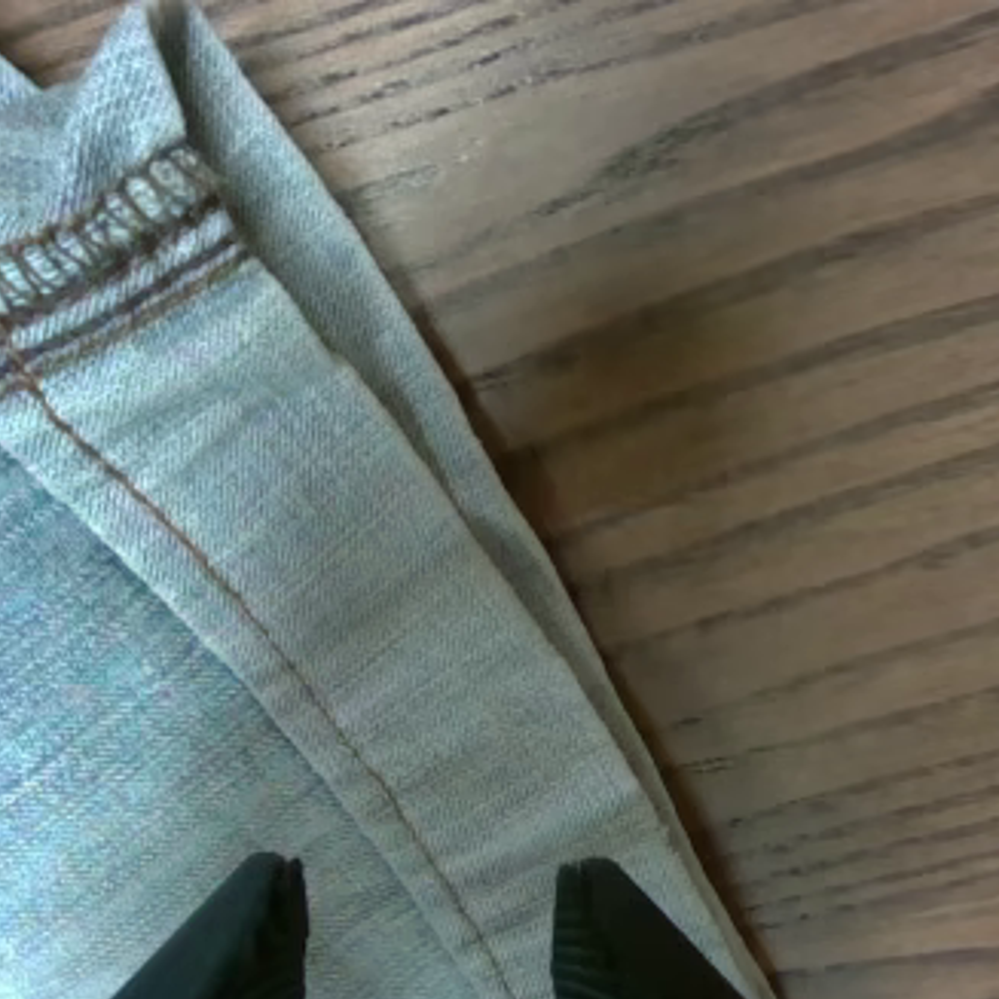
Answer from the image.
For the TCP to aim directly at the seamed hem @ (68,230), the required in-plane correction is 0.044 m left and 0.056 m up.
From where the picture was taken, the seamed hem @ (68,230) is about 0.121 m away.
